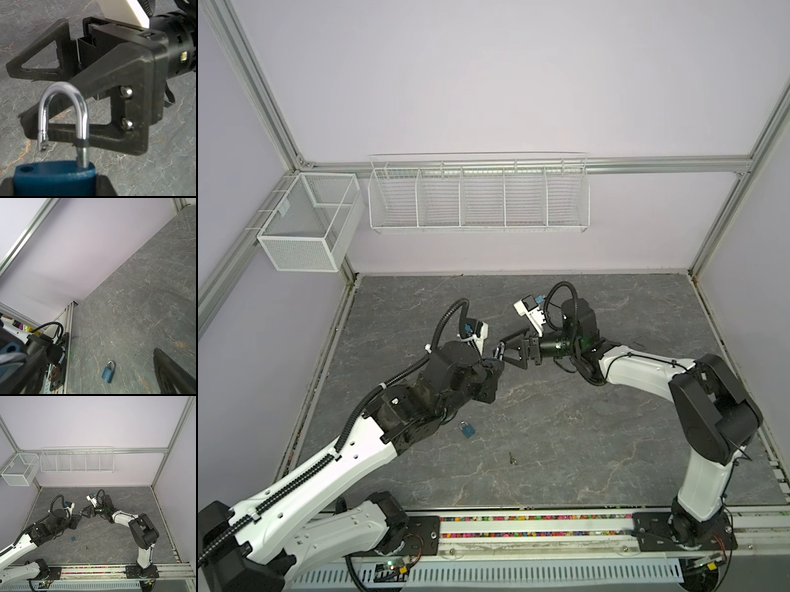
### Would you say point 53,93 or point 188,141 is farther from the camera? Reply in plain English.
Point 188,141 is further away.

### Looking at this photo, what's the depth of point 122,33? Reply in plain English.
I'd say 0.145 metres.

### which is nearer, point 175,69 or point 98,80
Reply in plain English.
Pretty sure it's point 98,80.

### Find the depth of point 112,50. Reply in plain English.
I'd estimate 0.122 metres.

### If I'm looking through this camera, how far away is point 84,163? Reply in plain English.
About 0.095 metres.

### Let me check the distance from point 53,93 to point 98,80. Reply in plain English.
Approximately 0.027 metres.

